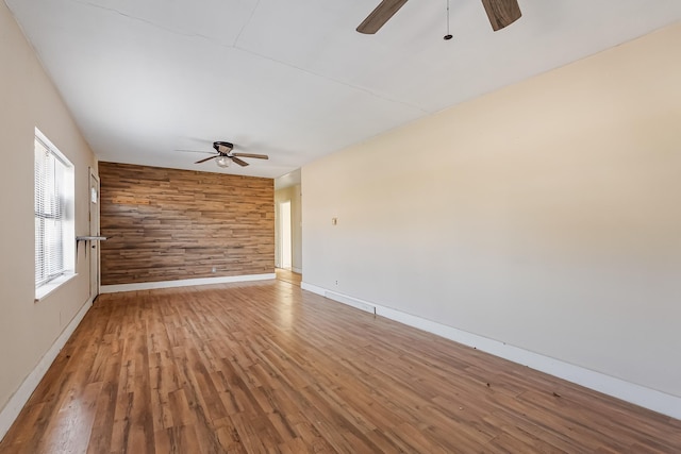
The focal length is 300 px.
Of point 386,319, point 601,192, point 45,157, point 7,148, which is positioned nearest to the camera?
point 7,148

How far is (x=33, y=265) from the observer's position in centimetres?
239

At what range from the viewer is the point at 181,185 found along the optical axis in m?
6.83

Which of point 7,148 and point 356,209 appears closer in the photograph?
point 7,148

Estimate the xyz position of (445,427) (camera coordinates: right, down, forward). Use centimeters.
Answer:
(67, 129, 191)

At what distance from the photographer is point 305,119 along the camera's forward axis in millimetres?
3820

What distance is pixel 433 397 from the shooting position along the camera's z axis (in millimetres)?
2264

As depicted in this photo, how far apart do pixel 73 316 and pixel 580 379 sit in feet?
18.3

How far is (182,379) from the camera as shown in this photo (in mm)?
2525

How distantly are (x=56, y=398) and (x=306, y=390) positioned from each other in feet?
6.12

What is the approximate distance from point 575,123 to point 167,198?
719 cm

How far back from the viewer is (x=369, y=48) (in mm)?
2326

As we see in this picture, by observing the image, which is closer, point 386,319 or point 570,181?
point 570,181

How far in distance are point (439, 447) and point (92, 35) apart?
3.61m

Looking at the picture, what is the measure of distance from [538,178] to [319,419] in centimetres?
272

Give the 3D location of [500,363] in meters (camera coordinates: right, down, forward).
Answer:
(1.53, 1.30, 2.85)

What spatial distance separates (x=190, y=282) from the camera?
695 cm

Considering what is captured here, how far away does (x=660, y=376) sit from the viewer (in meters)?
2.10

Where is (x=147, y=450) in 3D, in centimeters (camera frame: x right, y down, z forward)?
(-109, 126, 169)

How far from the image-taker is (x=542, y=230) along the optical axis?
2.72m

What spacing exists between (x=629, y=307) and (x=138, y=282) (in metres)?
7.73

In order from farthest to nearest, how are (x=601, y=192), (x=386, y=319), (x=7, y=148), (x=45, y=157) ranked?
(x=386, y=319) > (x=45, y=157) > (x=601, y=192) > (x=7, y=148)
